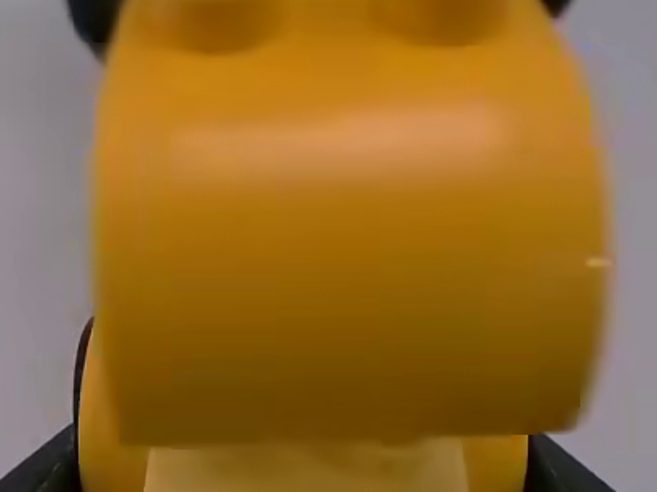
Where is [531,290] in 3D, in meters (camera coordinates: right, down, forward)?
(0.012, 0.003, 0.039)

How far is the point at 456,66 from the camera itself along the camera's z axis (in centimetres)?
4.1

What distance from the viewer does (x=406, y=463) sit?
66mm

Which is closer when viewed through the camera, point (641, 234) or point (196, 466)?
point (196, 466)

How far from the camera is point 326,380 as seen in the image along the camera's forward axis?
0.04m

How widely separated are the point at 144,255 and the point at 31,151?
0.12 meters

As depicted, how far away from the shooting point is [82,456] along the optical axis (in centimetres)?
6.9

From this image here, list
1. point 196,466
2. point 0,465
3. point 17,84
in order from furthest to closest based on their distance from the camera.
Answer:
point 17,84 > point 0,465 > point 196,466

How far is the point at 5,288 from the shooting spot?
0.393 ft

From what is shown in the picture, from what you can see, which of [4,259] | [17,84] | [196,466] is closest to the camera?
[196,466]

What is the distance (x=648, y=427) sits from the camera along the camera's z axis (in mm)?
111

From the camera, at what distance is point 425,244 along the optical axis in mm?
38

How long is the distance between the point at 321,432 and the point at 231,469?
0.02m

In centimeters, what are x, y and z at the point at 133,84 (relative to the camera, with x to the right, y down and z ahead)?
(-1.2, -1.0, 4.0)

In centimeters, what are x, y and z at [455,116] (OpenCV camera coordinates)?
(0.8, -0.8, 3.9)

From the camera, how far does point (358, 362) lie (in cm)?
4.0

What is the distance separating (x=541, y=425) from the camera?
0.150 ft

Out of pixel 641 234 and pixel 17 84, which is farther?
pixel 17 84

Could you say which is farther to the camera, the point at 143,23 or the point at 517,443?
the point at 517,443

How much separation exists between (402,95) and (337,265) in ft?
0.04

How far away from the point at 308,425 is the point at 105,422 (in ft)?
0.11

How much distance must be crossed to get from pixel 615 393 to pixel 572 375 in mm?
82

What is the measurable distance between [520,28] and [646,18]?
0.18 metres
